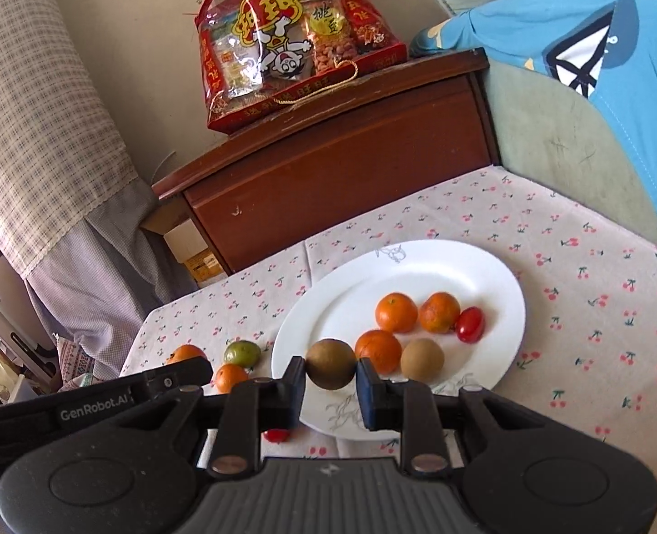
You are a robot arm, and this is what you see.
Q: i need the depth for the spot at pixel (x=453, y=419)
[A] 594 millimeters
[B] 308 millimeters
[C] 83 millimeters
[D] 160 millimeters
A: [C]
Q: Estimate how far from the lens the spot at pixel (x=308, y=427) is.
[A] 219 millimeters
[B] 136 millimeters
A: [A]
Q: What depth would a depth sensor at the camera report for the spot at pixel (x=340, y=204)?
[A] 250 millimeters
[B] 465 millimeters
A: [B]
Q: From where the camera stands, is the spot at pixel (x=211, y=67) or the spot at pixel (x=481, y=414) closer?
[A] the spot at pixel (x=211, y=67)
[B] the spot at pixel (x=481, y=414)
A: [B]
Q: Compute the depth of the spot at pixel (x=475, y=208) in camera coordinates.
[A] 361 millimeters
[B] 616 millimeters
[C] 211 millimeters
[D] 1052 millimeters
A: [A]
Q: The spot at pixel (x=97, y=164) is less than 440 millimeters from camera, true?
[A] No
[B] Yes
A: [A]
